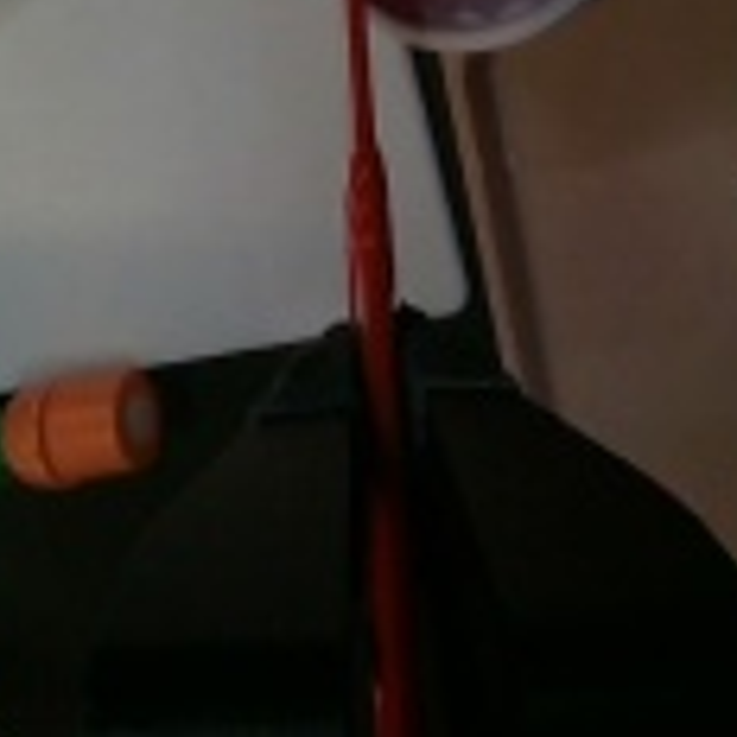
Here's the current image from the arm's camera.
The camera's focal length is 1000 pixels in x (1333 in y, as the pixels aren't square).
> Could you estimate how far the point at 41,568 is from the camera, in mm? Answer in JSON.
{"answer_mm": 539}
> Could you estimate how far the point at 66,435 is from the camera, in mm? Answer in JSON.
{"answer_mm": 442}
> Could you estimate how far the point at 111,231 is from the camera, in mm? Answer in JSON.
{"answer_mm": 425}
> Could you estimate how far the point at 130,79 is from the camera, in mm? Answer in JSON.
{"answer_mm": 391}
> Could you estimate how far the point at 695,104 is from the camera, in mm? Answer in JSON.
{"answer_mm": 313}
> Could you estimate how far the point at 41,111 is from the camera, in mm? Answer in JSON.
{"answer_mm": 414}
